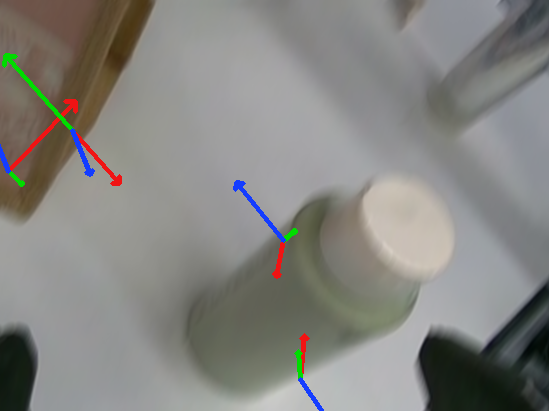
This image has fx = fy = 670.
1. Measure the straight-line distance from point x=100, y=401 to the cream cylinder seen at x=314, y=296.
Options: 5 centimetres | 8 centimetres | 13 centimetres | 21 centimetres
13 centimetres
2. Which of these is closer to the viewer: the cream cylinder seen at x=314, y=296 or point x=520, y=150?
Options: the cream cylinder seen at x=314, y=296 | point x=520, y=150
the cream cylinder seen at x=314, y=296
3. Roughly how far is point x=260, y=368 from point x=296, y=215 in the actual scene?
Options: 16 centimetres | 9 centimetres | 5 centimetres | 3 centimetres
9 centimetres
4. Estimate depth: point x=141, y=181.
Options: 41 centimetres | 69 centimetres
41 centimetres
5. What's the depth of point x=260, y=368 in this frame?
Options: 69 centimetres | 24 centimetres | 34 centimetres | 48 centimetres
34 centimetres
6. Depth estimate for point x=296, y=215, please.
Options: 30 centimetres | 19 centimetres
30 centimetres
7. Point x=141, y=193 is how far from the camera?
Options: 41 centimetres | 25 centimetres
41 centimetres
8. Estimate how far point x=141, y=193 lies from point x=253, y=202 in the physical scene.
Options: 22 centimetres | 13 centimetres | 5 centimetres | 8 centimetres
8 centimetres
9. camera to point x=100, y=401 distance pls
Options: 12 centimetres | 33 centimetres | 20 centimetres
33 centimetres
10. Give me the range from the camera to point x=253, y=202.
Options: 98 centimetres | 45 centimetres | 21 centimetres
45 centimetres
